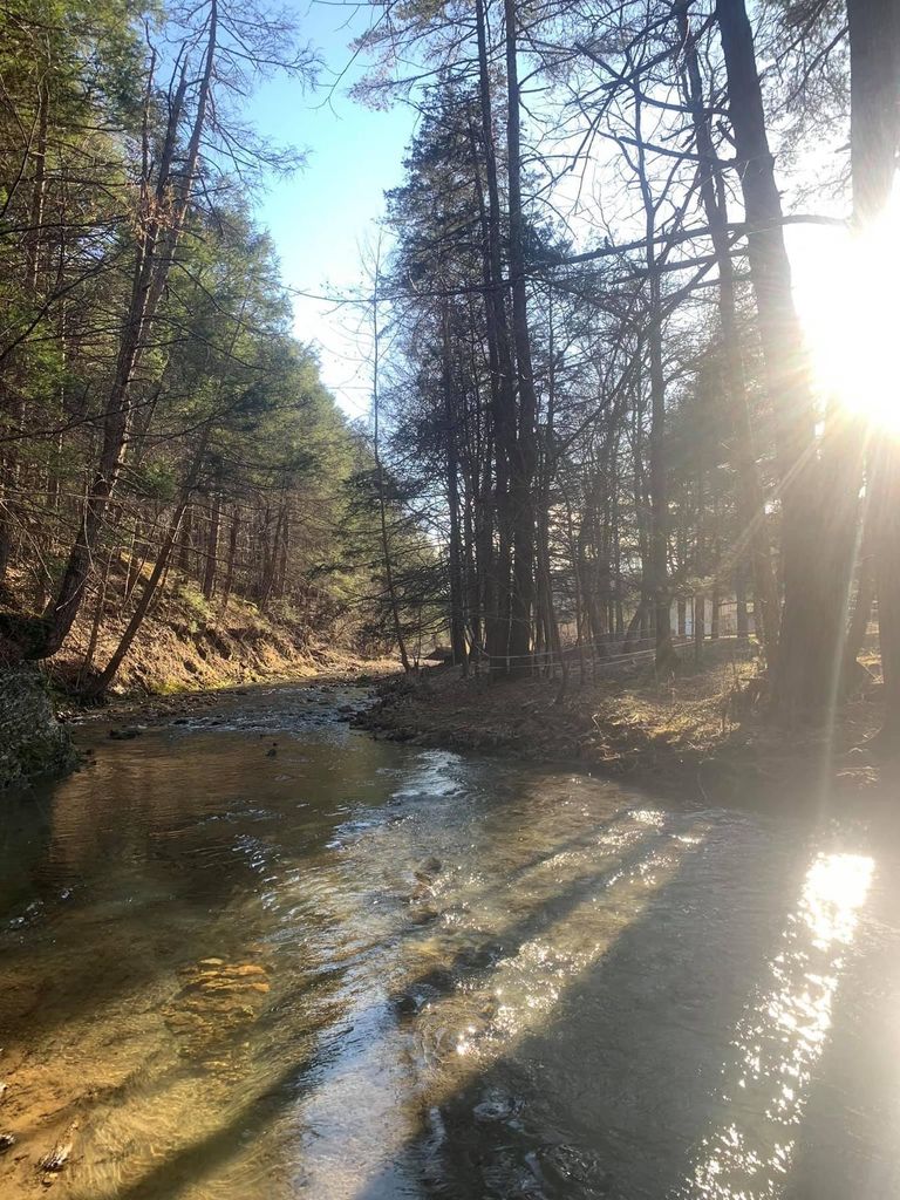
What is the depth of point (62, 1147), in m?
2.297
